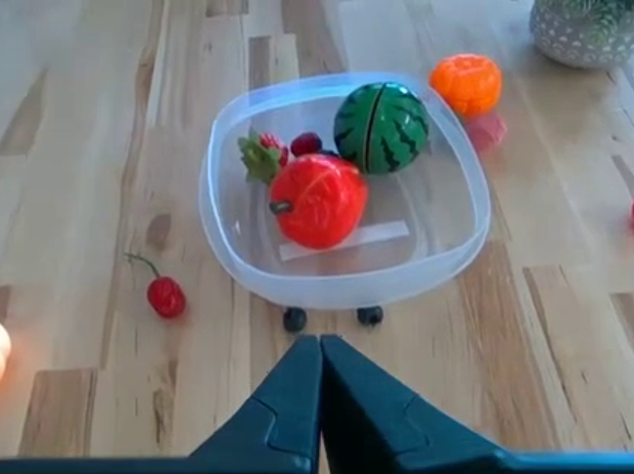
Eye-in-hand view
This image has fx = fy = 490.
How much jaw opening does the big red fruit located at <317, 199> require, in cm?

6.0 centimetres or so.

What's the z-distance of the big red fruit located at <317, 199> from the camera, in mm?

Its depth is about 301 millimetres.

